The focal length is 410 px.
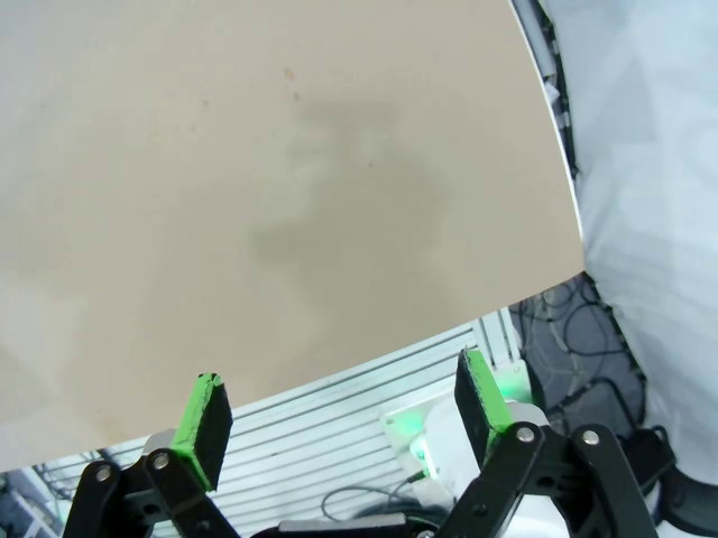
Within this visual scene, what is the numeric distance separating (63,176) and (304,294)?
29.2 centimetres

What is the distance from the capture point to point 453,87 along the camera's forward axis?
1.113 ft

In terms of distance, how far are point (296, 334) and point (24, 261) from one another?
342 mm

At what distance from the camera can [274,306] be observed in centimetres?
38.3

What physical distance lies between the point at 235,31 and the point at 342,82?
0.115 meters

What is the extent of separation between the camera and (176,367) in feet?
1.297

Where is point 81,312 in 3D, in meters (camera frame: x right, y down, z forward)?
(-0.310, 0.039, 0.378)

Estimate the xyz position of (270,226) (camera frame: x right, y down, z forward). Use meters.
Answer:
(-0.081, -0.046, 0.365)

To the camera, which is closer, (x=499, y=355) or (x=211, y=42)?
(x=211, y=42)

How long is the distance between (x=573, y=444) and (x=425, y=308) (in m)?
0.304

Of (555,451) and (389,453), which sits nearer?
(555,451)

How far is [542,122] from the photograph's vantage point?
1.147ft

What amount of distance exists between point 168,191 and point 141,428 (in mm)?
281

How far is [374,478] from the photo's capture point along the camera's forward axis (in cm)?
62.5

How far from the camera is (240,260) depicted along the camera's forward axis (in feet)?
1.217

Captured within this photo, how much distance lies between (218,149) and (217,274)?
11.8 centimetres

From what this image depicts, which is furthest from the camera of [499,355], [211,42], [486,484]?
[499,355]

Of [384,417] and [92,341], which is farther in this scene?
[384,417]

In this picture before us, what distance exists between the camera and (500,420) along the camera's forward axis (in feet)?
0.319

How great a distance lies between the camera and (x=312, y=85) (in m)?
0.334

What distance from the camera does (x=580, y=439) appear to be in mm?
86

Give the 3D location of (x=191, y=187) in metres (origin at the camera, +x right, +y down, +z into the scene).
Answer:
(-0.158, -0.083, 0.352)

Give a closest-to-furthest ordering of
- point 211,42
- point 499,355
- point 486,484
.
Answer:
point 486,484, point 211,42, point 499,355
